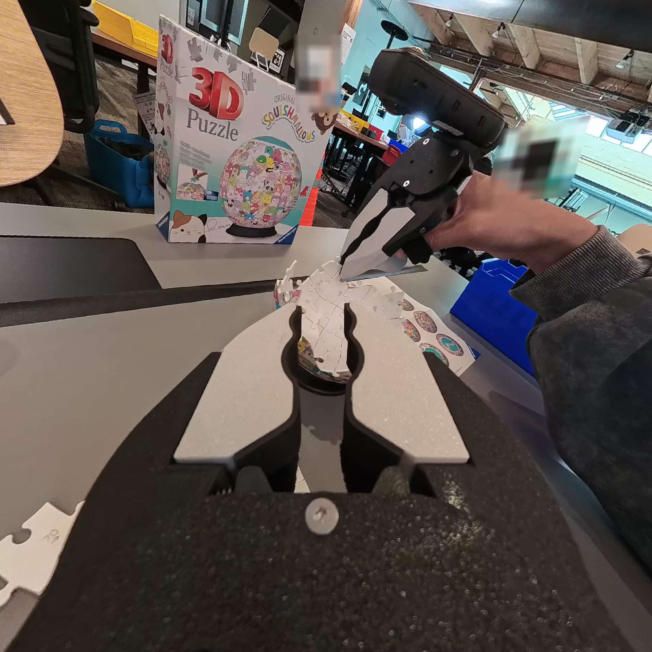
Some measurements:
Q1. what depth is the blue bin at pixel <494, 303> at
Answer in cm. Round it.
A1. 45

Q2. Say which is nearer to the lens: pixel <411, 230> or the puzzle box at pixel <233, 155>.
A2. pixel <411, 230>

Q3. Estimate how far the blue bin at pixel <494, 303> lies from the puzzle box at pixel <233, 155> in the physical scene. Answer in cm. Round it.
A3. 43

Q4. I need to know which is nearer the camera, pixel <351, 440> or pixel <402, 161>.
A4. pixel <351, 440>

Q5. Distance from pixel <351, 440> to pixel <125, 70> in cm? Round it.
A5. 559

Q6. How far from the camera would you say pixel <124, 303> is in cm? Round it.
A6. 24

